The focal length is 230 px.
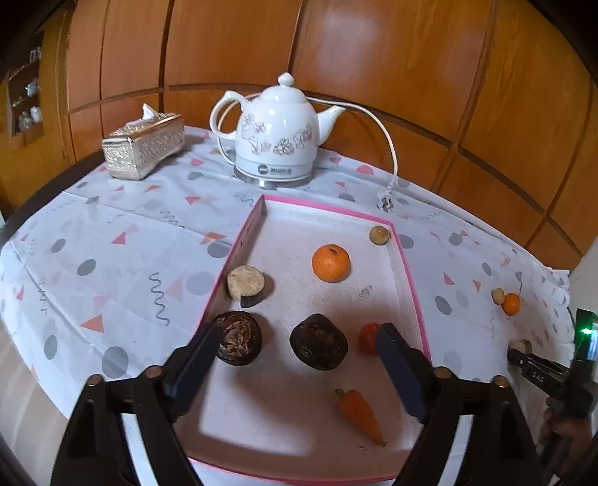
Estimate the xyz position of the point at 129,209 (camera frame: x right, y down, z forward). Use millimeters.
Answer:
(-265, -80, 287)

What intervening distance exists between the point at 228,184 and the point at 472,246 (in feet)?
1.552

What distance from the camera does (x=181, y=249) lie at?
0.813 feet

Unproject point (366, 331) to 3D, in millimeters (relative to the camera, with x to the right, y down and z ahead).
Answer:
(60, 61, 185)

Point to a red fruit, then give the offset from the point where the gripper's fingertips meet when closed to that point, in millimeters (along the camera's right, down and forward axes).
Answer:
(367, 337), offset (60, 31, 51)

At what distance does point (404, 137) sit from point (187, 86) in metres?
0.558

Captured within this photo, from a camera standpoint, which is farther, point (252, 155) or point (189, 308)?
point (252, 155)

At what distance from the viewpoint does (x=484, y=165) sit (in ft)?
1.206

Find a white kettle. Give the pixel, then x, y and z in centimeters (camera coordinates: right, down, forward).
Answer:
(279, 131), at (-2.8, -19.9, 31.4)

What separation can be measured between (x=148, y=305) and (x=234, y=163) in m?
0.325

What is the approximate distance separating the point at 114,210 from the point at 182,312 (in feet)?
0.803

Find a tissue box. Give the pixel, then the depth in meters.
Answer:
(144,146), 0.326 meters

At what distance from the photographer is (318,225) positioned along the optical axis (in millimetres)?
314

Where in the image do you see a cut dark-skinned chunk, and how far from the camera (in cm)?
(246, 285), 19.6 cm

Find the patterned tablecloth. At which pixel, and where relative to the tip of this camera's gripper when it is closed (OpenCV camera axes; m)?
(112, 243), offset (-0.247, -0.057, 0.104)

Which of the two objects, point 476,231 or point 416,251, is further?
point 476,231

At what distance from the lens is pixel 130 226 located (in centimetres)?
26.2

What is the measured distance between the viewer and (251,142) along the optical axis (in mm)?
329

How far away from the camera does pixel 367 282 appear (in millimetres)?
255

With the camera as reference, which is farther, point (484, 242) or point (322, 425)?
point (484, 242)

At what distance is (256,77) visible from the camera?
0.391m

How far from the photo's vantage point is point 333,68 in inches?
13.54

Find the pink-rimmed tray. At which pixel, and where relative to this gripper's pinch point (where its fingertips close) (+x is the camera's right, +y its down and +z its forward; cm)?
(404,273), offset (12.3, -1.9, 11.2)
